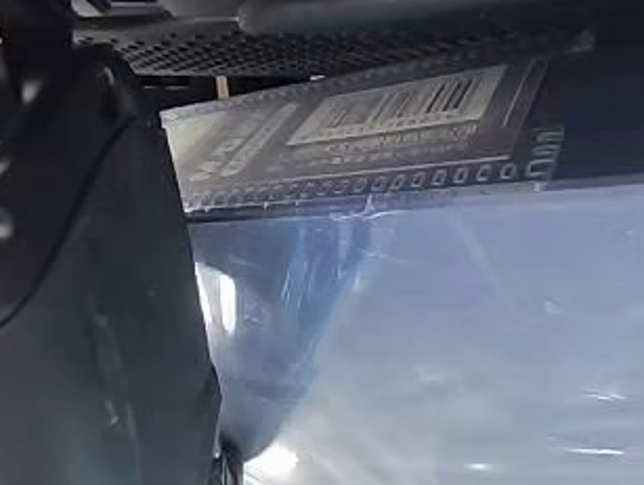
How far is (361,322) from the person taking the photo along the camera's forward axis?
86 mm

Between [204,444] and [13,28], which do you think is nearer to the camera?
[13,28]

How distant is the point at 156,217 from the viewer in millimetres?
64

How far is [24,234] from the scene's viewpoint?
0.046m

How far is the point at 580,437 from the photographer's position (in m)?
0.081

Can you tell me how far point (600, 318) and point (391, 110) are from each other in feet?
0.150

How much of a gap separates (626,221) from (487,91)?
3.6 cm

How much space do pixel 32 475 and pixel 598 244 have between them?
0.187 feet

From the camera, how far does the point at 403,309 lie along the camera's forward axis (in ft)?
0.268

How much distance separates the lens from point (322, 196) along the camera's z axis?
8.4 centimetres

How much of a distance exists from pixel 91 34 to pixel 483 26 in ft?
0.201

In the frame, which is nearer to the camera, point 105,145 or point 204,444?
point 105,145

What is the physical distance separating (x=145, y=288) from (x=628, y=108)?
56 millimetres

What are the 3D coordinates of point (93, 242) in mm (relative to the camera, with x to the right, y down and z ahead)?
(-20, 0, 53)

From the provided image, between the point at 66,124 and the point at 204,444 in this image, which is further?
the point at 204,444

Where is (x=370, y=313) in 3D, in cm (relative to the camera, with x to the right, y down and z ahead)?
(0.6, 1.0, 8.4)

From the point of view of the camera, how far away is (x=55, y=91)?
5.0 cm

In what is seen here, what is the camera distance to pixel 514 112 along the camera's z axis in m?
0.084

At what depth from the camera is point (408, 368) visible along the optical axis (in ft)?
0.285

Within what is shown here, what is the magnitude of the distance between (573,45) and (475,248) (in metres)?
0.040

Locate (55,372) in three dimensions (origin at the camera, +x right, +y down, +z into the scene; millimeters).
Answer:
(-22, 11, 51)
